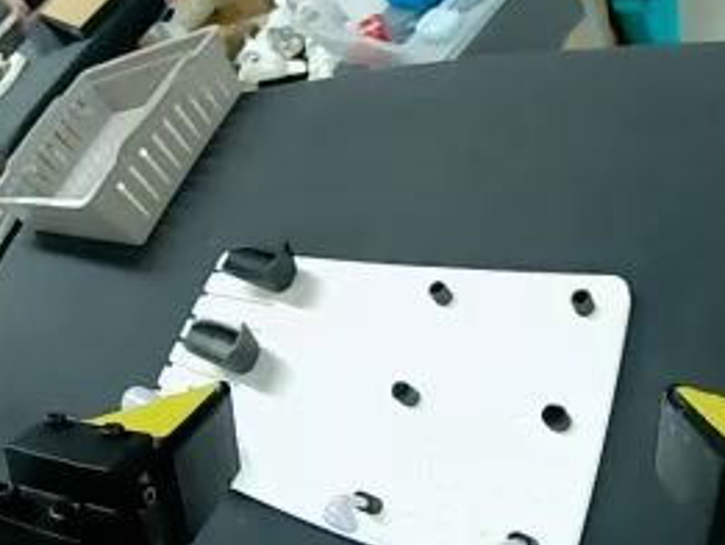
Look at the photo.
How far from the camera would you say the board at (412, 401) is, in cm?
about 29.6 centimetres
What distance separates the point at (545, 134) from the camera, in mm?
about 364 millimetres
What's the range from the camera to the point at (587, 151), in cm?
about 33.9 centimetres
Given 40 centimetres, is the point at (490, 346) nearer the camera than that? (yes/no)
yes
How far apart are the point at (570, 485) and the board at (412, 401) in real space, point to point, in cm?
about 9.2 centimetres
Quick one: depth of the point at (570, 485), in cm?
about 23.7 centimetres
